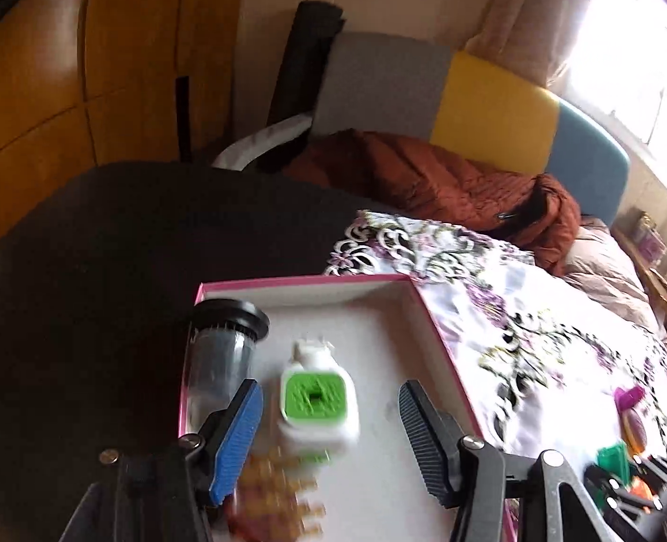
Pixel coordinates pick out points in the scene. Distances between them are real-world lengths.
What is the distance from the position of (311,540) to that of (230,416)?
11.7 cm

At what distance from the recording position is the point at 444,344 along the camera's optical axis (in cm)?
20.5

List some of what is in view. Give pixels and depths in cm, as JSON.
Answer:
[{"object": "green-and-white dispenser", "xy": [317, 397], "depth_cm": 15.2}, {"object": "pink-edged box", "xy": [408, 287], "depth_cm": 25.8}, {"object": "dark jar", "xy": [224, 350], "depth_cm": 16.6}]

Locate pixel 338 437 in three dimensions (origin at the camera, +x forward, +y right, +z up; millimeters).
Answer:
(135, 3, -87)

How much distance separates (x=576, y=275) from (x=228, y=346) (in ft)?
2.362

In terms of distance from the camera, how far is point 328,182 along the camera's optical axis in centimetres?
67.2

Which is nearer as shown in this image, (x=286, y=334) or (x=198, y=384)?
(x=198, y=384)

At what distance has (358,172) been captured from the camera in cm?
65.4

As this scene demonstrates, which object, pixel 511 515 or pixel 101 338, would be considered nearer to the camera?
pixel 511 515

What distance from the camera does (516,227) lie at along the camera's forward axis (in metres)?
0.564

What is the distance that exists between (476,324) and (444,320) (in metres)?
0.040

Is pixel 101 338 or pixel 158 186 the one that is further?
pixel 158 186

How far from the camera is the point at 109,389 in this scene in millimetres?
167

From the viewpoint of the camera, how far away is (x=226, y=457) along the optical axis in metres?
0.068

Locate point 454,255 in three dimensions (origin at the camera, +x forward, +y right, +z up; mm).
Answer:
(343, 151, 22)

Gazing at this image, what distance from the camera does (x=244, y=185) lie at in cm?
42.1

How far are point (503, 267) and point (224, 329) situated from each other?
365mm

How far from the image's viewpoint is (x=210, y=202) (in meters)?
0.376
